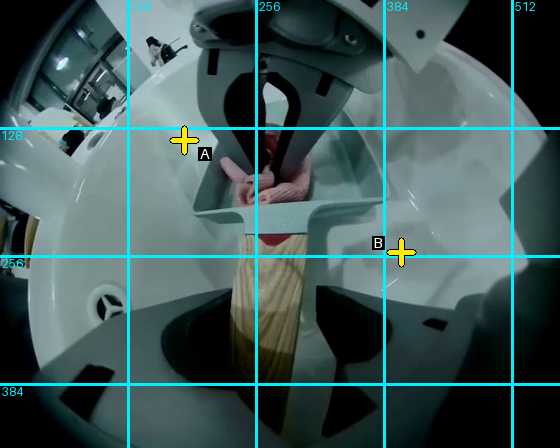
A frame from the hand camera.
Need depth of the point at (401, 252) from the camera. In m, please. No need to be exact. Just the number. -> 0.11
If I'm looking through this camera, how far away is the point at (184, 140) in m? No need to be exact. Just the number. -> 0.16
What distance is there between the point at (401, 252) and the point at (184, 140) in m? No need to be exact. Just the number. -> 0.34
